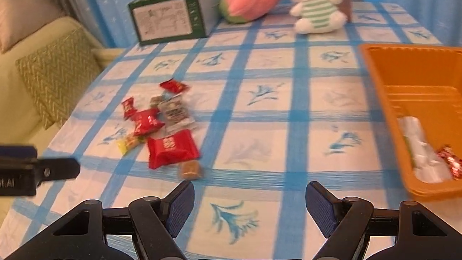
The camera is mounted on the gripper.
<question>What's the red foil candy @ (x=175, y=148)'s width? Round it.</question>
<answer>approximately 4 centimeters</answer>
<question>Ranking the green box and the red foil candy @ (x=175, y=148) by distance from the camera, which comes out farther?</question>
<answer>the green box</answer>
